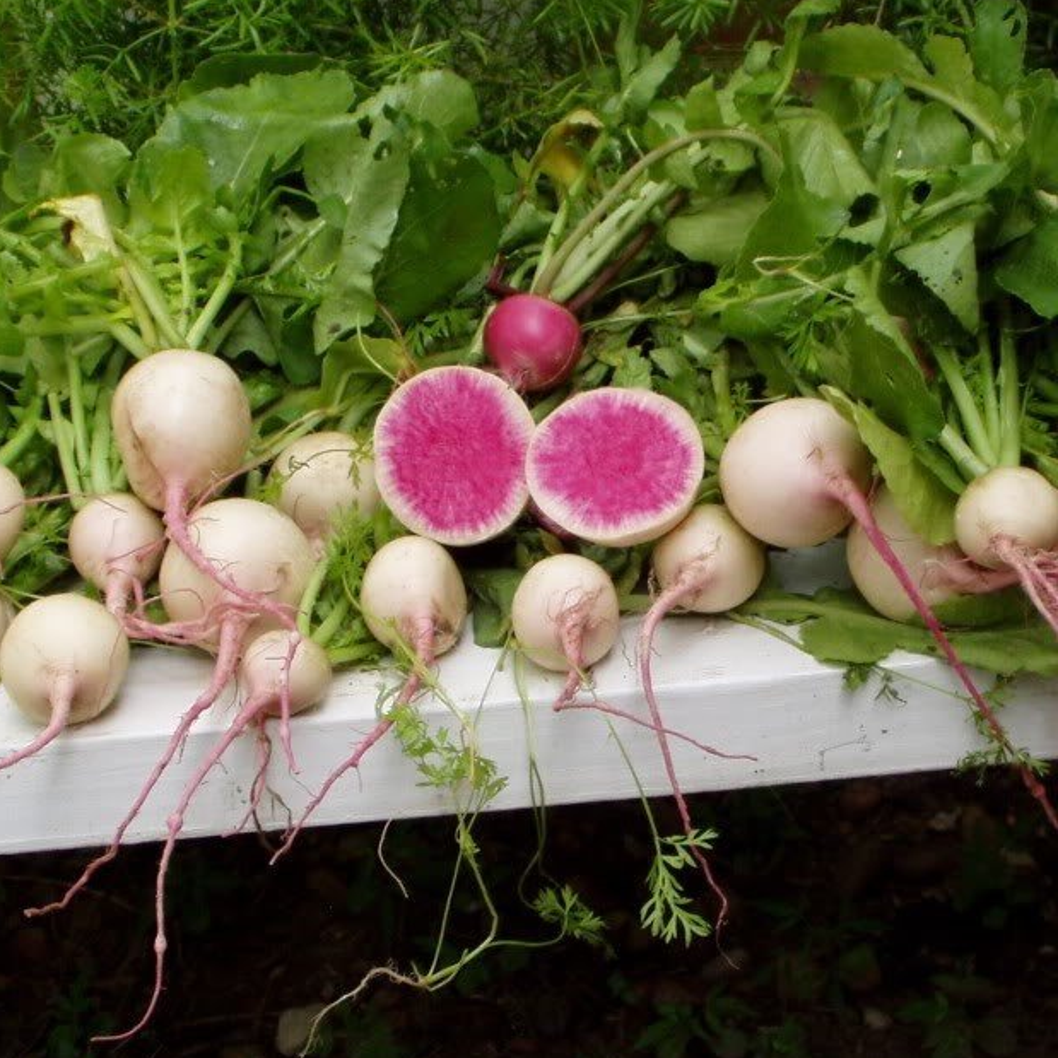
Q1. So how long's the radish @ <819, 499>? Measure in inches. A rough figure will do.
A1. At its longest, the radish @ <819, 499> measures roughly 8in.

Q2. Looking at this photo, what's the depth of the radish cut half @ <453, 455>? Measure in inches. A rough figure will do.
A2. The radish cut half @ <453, 455> lies at roughly 33in from the camera.

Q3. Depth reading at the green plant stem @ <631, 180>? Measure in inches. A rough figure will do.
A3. The camera depth at the green plant stem @ <631, 180> is 35in.

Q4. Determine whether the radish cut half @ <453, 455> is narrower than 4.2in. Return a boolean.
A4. True

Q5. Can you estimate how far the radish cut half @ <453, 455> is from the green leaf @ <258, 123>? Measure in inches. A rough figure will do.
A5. The direct distance between the green leaf @ <258, 123> and the radish cut half @ <453, 455> works out to 8in.

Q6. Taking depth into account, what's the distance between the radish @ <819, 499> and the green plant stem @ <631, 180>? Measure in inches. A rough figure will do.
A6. The distance from the radish @ <819, 499> to the green plant stem @ <631, 180> is 7in.

